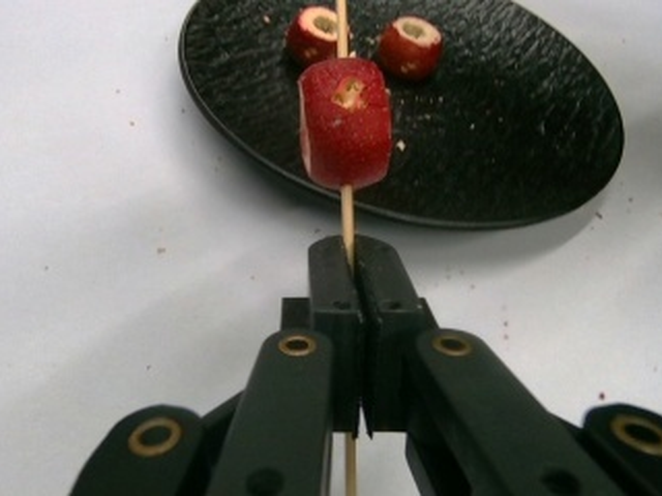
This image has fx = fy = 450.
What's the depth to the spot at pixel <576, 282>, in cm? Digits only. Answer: 18.1
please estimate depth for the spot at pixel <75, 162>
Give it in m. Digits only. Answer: 0.172
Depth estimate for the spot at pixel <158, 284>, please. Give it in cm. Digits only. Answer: 14.8
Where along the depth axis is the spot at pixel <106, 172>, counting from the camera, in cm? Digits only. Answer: 17.2
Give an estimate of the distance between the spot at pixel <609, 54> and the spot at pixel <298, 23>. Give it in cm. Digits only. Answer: 21.9
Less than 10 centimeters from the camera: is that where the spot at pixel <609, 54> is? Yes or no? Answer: no
